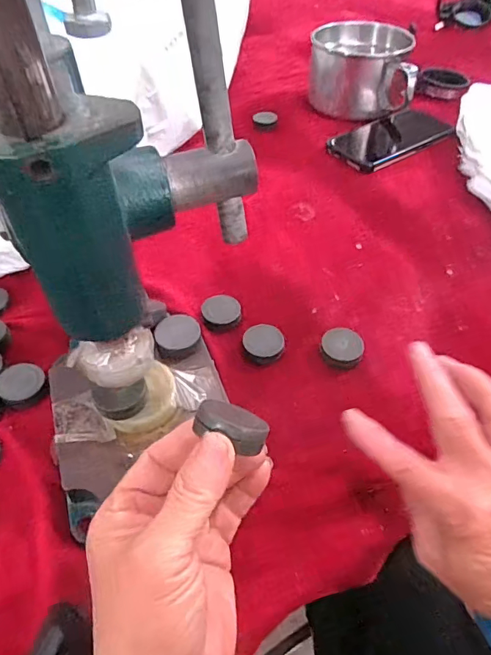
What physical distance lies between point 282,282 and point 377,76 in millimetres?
373

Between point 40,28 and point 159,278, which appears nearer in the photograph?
point 40,28

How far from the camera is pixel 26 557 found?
0.27 m

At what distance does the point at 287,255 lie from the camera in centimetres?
44.8

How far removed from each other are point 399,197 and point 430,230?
0.229ft

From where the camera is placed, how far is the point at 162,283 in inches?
16.22

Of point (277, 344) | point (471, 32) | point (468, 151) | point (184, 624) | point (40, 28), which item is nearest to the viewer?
point (184, 624)

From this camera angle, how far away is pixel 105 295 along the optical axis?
0.21 m

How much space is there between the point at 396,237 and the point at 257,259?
0.15 meters

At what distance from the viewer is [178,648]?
165 mm

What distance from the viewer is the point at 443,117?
70.4 centimetres

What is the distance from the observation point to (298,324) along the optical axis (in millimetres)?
383

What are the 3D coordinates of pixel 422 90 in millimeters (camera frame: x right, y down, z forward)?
(273, -365, 701)

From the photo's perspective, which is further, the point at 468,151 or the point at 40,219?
the point at 468,151

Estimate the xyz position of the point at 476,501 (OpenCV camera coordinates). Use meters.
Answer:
(0.117, 0.088, 0.231)

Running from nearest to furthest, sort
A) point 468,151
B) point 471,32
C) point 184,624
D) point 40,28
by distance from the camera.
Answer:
point 184,624, point 40,28, point 468,151, point 471,32

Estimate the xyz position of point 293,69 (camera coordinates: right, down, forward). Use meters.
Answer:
(0.079, -0.427, 0.755)

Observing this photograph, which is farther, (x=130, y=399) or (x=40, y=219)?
(x=130, y=399)

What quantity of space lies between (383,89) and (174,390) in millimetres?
537

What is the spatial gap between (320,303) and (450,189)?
0.25 metres

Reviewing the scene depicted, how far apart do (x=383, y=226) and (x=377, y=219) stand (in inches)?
0.55

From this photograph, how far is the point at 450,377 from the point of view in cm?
26.1

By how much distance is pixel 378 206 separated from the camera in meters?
0.52
